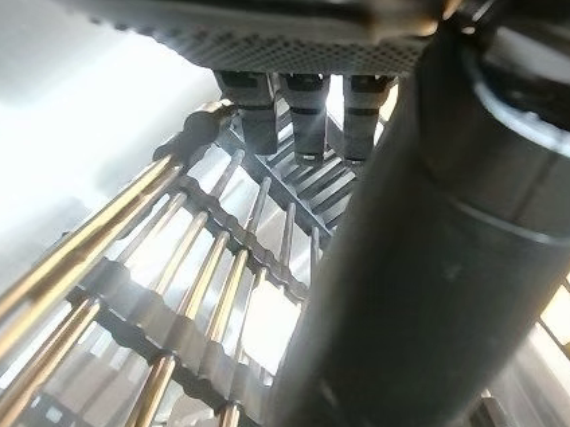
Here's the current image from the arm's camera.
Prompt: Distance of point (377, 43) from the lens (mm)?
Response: ~64 mm

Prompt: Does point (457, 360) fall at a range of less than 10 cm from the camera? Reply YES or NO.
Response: YES

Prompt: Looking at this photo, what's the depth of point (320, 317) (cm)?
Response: ~7.3 cm

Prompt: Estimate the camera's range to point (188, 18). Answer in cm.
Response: ~6.3 cm

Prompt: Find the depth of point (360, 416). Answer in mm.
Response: ~72 mm

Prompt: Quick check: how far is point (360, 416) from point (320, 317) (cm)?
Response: ~1.8 cm

